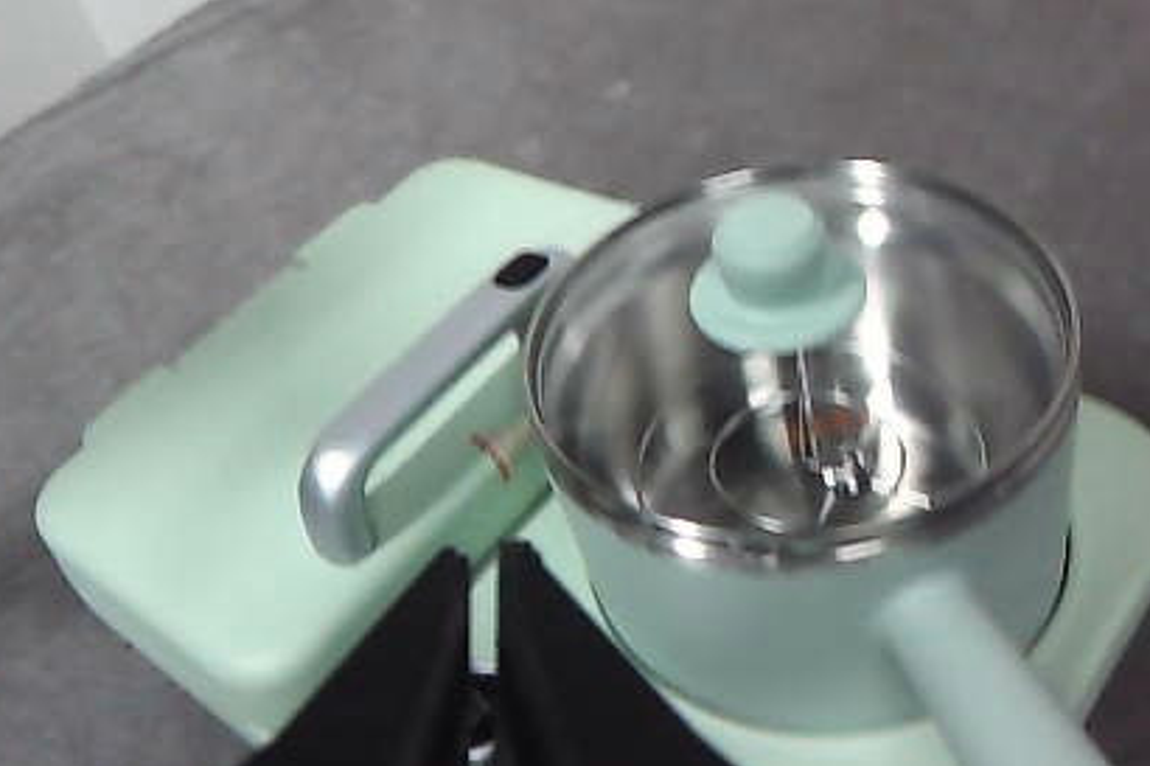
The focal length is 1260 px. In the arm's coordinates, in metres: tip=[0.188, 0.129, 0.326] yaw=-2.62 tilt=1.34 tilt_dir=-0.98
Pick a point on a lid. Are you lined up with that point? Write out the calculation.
Lid: at (806, 360)
Going straight down, the gripper lands: below the picture
Gap right in the picture: about 0.053 m
Gap up in the picture: about 0.201 m
Picture right, in the arm's axes = (cos(yaw), sin(yaw)) = (cos(-2.62), sin(-2.62)) = (-0.867, -0.498)
Picture up, in the arm's axes = (-sin(yaw), cos(yaw)) = (0.498, -0.867)
Move = gap right * picture right + gap up * picture up = 0.053 * (-0.867, -0.498) + 0.201 * (0.498, -0.867) = (0.054, -0.201) m
Goal = tip + move = (0.188, 0.129) + (0.054, -0.201) = (0.242, -0.072) m
Distance to move = sqrt(0.054^2 + (-0.201)^2) = 0.208 m
Lined up (within 0.02 m)? 0.208 >= 0.02, so no
